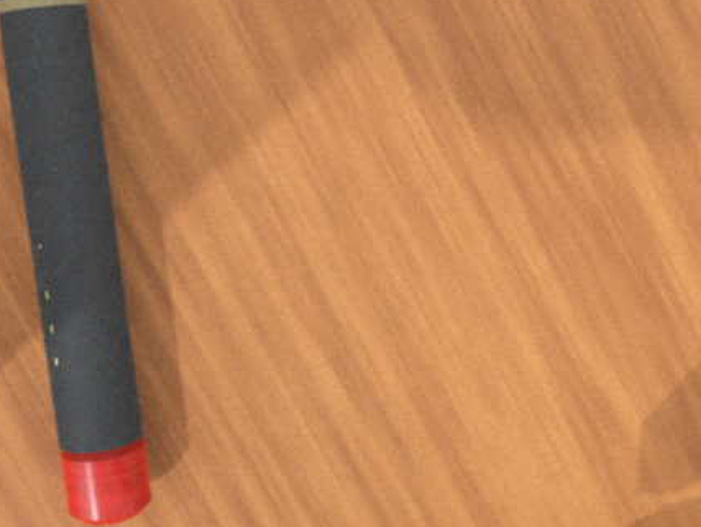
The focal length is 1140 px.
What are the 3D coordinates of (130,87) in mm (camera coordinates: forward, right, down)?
(125, -25, -20)

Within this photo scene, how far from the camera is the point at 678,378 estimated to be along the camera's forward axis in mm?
135

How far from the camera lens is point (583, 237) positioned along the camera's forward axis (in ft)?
0.432

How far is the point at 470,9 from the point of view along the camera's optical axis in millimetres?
127

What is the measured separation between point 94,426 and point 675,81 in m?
0.074

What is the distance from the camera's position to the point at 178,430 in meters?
0.132

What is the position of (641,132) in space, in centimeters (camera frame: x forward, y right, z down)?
(13.0, 3.2, -1.5)

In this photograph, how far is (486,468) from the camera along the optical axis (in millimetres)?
135

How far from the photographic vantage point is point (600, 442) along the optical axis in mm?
136

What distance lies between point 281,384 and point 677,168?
51 millimetres

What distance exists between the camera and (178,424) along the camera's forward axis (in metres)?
0.132

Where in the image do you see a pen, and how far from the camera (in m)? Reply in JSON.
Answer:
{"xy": [63, 158], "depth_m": 0.117}

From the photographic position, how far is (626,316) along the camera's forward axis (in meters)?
0.134
